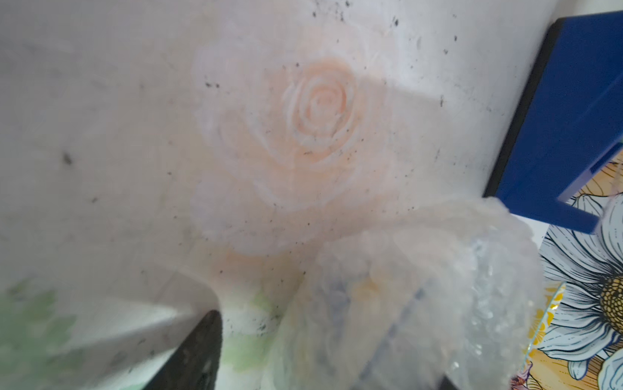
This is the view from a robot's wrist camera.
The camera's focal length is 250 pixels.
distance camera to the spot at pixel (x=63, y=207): 2.3 inches
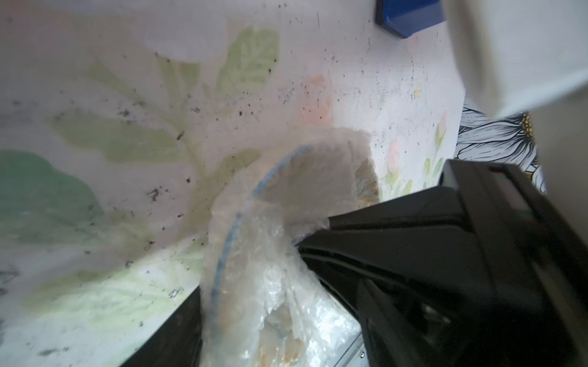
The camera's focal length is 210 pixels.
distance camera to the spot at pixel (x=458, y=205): 3.4 inches
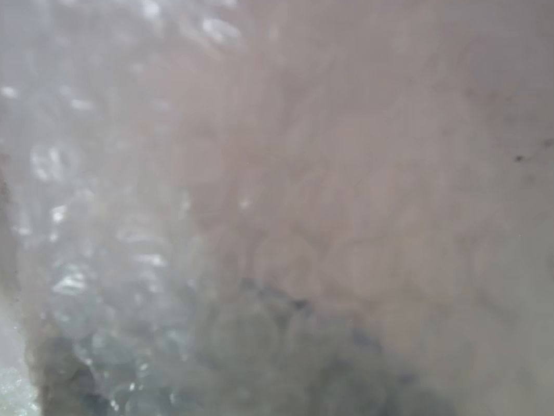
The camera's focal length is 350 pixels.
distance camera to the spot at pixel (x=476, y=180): 3.8 inches
